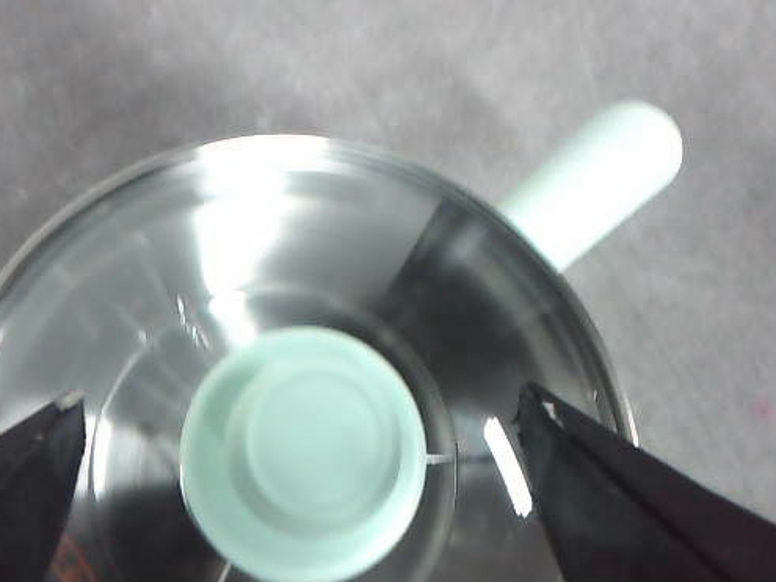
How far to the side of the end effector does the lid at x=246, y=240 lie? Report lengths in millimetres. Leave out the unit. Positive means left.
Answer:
16
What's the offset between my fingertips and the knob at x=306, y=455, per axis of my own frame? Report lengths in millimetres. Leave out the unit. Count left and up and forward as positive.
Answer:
0, -6, -5
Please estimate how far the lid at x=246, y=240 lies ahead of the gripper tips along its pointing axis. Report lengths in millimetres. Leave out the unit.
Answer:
77
